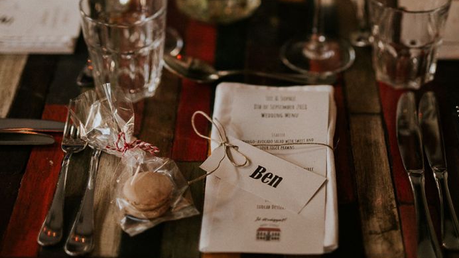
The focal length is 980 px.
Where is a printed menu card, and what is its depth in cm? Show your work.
Pixel: (272, 174)
Endpoints: (263, 251), (282, 88)
Apparent size = sqrt((282 - 263)^2 + (251 - 88)^2) = 164 px
Real size ≈ 13.4 cm
Distance from the camera = focal length * real size / apparent size = 980 * 13.4 / 164 = 80.1 cm
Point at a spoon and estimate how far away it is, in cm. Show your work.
Pixel: (215, 75)
Endpoints: (164, 64), (335, 80)
Apparent size = sqrt((335 - 164)^2 + (80 - 64)^2) = 172 px
Real size ≈ 16.2 cm
Distance from the camera = focal length * real size / apparent size = 980 * 16.2 / 172 = 92.3 cm
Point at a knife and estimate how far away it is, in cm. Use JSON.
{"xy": [416, 178], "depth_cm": 80.5}
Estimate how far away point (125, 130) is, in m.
0.820
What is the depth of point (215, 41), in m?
0.980
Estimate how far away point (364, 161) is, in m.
0.829
